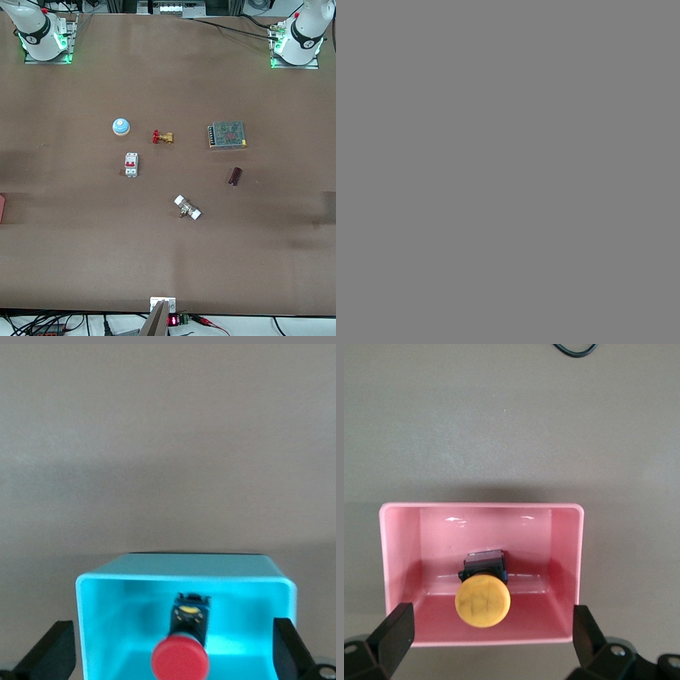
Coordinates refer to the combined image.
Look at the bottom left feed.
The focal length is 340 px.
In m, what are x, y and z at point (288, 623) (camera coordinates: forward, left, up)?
(0.139, -0.051, -0.047)

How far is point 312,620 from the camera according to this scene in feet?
0.908

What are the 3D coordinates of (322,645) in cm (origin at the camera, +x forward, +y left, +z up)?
(27.9, -13.2, -11.5)

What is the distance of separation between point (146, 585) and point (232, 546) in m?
0.082

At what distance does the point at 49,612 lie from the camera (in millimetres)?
318

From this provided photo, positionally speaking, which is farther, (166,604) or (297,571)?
(166,604)

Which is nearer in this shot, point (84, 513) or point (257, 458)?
point (257, 458)

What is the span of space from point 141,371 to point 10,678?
227mm

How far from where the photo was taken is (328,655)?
0.280 meters

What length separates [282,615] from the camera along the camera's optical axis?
0.761 ft

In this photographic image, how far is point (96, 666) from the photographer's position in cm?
25.3

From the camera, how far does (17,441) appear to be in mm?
294

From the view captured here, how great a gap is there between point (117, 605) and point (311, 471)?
19.1 cm

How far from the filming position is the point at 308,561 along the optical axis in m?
0.268

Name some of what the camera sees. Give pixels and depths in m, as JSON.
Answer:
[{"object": "bin", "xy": [103, 604], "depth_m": 0.261}]

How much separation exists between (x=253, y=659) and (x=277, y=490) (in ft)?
0.480

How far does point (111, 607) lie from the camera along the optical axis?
273 millimetres

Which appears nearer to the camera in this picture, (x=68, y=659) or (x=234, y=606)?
(x=68, y=659)
